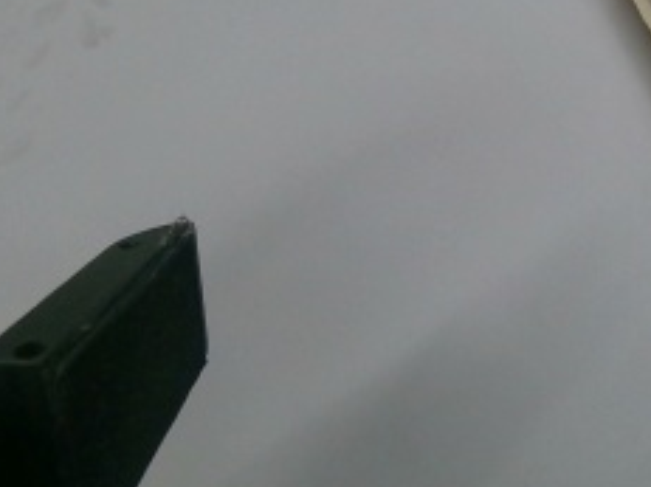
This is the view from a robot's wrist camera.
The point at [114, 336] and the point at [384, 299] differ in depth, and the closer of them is the point at [114, 336].
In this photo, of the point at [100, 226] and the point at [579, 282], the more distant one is the point at [100, 226].
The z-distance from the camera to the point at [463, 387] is 5.5 inches.
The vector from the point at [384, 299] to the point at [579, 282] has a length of 1.9 inches.
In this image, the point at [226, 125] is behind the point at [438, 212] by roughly 1.3 inches.
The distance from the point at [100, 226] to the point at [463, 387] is 4.5 inches.
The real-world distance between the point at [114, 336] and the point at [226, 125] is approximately 5.3 inches.
